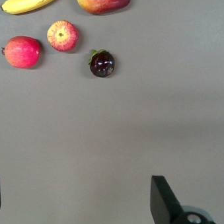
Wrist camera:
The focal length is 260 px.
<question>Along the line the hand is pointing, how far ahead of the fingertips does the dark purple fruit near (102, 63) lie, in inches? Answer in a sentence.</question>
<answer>Along the tool axis, the dark purple fruit near (102, 63) sits beyond the tool tip by 16.9 in.</answer>
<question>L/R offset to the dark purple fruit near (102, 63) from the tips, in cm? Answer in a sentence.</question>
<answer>To be in line with the dark purple fruit near (102, 63), the fingertips should slide 3.5 cm to the right.</answer>
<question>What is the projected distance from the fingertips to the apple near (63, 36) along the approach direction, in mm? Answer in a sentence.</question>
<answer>The fingertips would draw level with the apple near (63, 36) after a forward move of 416 mm.</answer>
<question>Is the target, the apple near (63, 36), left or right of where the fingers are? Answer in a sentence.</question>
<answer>The side of the gripper that the apple near (63, 36) is on is the left.</answer>
